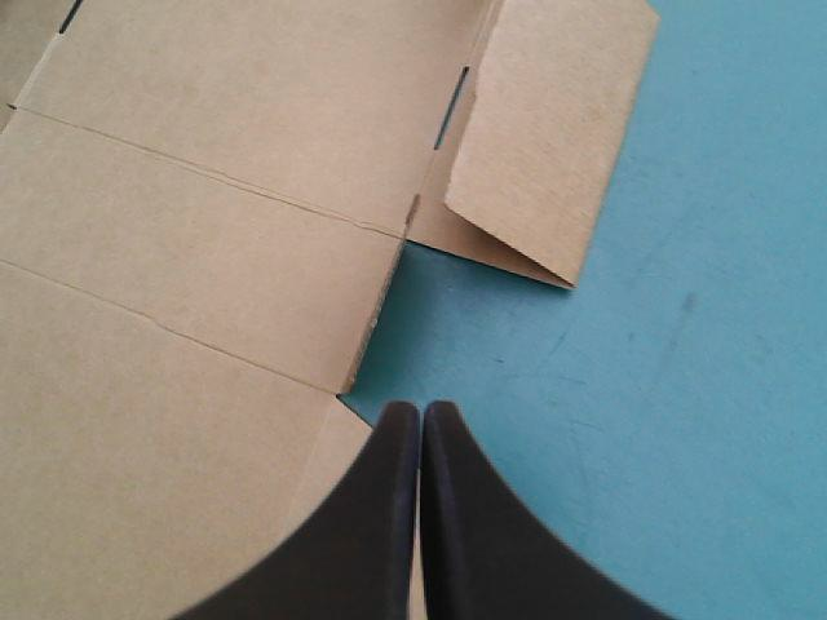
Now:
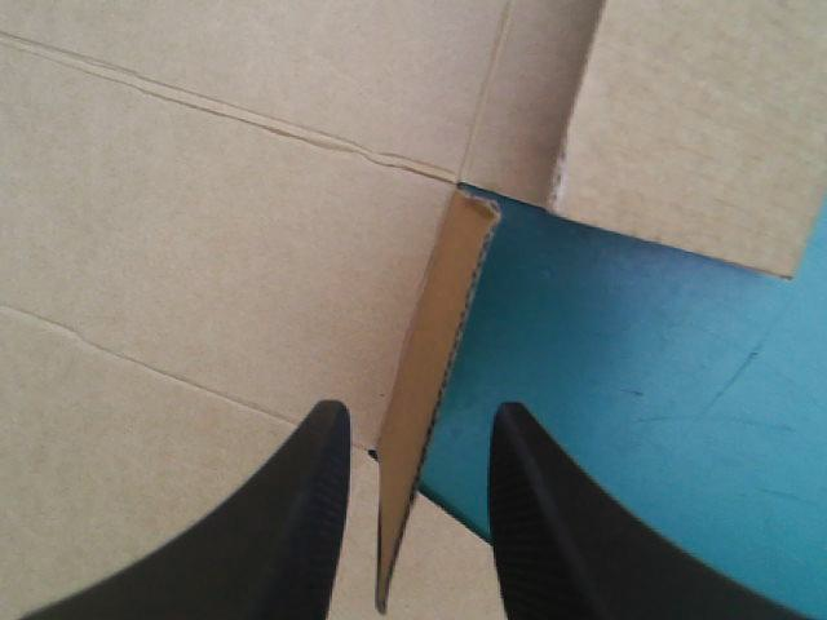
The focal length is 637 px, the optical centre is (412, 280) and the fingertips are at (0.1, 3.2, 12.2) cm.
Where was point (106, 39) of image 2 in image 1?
[211, 156]
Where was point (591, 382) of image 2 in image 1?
[473, 355]
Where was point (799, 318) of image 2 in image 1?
[584, 318]
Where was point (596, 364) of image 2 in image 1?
[476, 344]
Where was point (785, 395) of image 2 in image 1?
[579, 362]
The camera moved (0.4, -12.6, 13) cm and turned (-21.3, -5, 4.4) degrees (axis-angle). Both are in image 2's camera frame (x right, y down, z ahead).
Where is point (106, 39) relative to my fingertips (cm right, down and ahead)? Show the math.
Match in image 1: (211, 156)
Lens distortion: small
Without the rotation = (211, 156) rotated by (21.3, 5, -4.4) degrees = (226, -98)
Disparity in y = -98 - 39 = -137 px
Pixels from centre = -98 - 280 = -378 px
Depth = (focal length * move down - pixels from centre * move ahead) / disparity = (637 * (-12.6) - (-378) * 13) / (-137) = (-8026.2 - (-4914)) / (-137) = -3112.2 / (-137) = 22.7 cm
Right of the camera: about -10.8 cm
Down from the camera: about -8.5 cm
Offset = (right, down, depth) - fingertips = (-10.8, -8.5, 22.7) - (0.1, 3.2, 12.2) = (-10.9, -11.7, 10.5) cm
Would closing now pinch that exact spot? no
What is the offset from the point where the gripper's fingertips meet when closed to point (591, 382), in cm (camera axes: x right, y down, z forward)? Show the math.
Match in image 1: (473, 355)
Lens distortion: small
Without the rotation = (473, 355) rotated by (21.3, 5, -4.4) degrees = (529, 106)
Disparity in y = 106 - 382 = -276 px
Pixels from centre = 106 - 280 = -174 px
Depth = (focal length * move down - pixels from centre * move ahead) / disparity = (637 * (-12.6) - (-174) * 13) / (-276) = (-8026.2 - (-2262)) / (-276) = -5764.2 / (-276) = 20.9 cm
Right of the camera = (x - centre x) * depth / focal length = (591 - 412) * 20.9 / 637 = 5.9 cm
Down from the camera = (y - centre y) * depth / focal length = (382 - 280) * 20.9 / 637 = 3.3 cm
Offset = (right, down, depth) - fingertips = (5.9, 3.3, 20.9) - (0.1, 3.2, 12.2) = (5.8, 0.1, 8.7) cm
Would closing now pinch that exact spot? no
